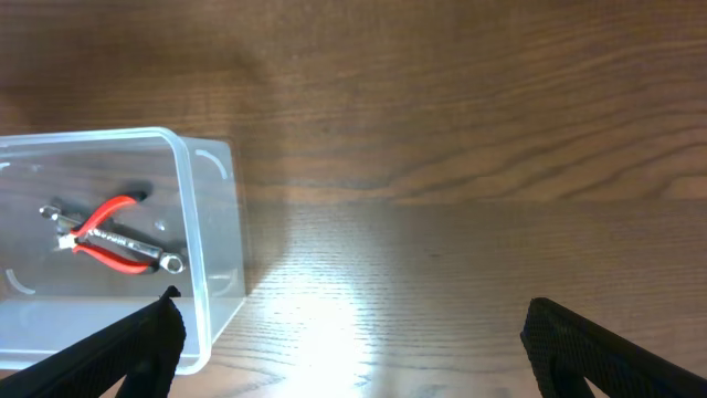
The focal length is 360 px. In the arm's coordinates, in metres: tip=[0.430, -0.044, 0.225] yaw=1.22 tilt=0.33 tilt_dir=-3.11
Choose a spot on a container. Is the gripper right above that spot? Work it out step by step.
Container: pixel (67, 296)
Where the gripper would land: (383, 204)
Gap right in the image ≈ -0.344 m
Gap up in the image ≈ -0.112 m
Image right, in the arm's axes = (cos(yaw), sin(yaw)) = (cos(1.22), sin(1.22)) = (0.344, 0.939)
Image up, in the arm's axes = (-sin(yaw), cos(yaw)) = (-0.939, 0.344)
Move = gap right * image right + gap up * image up = -0.344 * (0.344, 0.939) + (-0.112) * (-0.939, 0.344) = (-0.013, -0.362) m
Target = tip + move = (0.430, -0.044) + (-0.013, -0.362) = (0.417, -0.406) m
Length of the move = sqrt((-0.013)^2 + (-0.362)^2) = 0.362 m
Lined up (within 0.02 m)? 0.362 >= 0.02, so no
